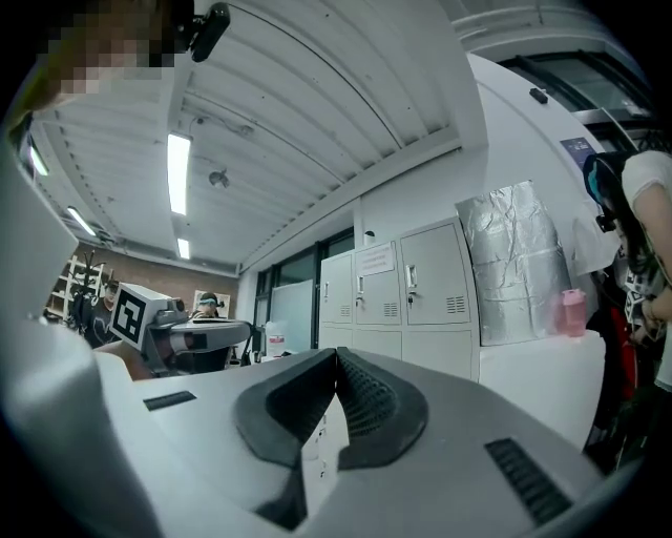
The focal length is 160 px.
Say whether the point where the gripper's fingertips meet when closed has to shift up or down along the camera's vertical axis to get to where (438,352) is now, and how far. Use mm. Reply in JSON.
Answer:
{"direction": "down", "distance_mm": 277}

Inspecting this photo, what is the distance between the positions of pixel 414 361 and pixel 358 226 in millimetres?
1295

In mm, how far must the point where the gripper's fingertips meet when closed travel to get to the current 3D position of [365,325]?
747

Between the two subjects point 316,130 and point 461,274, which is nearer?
point 461,274

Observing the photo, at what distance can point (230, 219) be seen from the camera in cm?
217.5

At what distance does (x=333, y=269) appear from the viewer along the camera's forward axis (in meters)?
1.060

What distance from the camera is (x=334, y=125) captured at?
1.069 metres

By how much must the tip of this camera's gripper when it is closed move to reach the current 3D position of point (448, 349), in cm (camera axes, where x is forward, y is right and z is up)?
(40.8, 44.5, -25.7)

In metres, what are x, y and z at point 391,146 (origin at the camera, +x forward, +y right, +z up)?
(1.244, 0.508, 1.177)

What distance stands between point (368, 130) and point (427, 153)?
1.807 ft

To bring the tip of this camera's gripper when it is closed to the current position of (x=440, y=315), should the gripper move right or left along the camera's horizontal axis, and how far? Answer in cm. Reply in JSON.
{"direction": "right", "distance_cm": 42.6}

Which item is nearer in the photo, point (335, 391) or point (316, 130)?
point (335, 391)

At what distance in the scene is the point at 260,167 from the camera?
1.415 m

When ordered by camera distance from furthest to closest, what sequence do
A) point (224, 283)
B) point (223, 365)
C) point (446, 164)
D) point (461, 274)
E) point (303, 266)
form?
point (224, 283) → point (303, 266) → point (446, 164) → point (461, 274) → point (223, 365)

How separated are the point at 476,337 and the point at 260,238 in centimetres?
318.8

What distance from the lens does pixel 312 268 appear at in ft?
8.450

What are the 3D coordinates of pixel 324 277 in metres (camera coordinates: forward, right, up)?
(1.100, -0.087, -0.051)

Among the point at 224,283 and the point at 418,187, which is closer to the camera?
the point at 418,187

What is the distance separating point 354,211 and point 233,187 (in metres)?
1.495

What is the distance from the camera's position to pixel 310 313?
7.432ft

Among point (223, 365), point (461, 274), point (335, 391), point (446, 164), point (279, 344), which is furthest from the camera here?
point (279, 344)

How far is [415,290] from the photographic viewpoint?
66.6 centimetres

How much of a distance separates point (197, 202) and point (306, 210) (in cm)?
157.5

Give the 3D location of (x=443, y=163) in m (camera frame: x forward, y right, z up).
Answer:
(1.047, 0.895, 0.906)

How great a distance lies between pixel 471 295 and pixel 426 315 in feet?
0.653

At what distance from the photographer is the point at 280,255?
9.772 ft

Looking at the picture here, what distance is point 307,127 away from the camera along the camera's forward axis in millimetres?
1067
